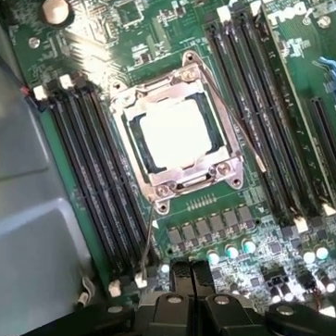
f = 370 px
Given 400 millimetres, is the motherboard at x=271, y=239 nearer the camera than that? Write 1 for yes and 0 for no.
1
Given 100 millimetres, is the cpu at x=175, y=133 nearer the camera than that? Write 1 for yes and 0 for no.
0
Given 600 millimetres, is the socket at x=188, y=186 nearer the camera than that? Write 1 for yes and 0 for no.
1
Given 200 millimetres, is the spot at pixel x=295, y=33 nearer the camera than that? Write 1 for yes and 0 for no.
0
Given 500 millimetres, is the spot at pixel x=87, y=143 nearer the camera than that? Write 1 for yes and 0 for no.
1
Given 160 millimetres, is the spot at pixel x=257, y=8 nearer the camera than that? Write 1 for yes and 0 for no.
0
